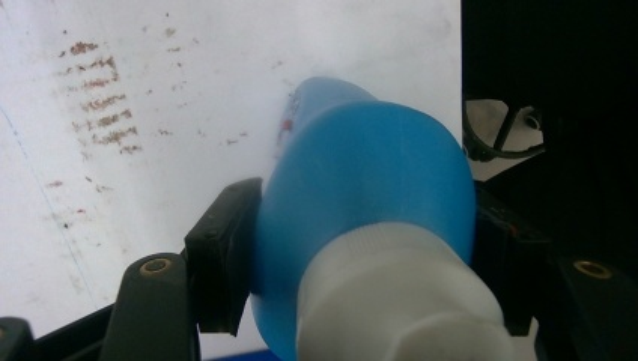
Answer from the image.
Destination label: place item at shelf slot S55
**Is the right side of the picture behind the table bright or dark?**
It is mostly very dark, with little detail visible.

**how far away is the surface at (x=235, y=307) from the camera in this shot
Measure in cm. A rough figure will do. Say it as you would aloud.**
eight centimetres

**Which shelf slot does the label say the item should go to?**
The label says it should go to shelf slot S55.

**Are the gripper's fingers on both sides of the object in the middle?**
Yes, there is a dark finger on each side of it.

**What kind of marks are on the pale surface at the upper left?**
Brownish smudges and specks

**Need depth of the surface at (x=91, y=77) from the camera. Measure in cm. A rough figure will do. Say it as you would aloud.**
twenty-two centimetres

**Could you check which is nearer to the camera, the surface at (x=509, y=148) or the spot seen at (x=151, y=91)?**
the spot seen at (x=151, y=91)

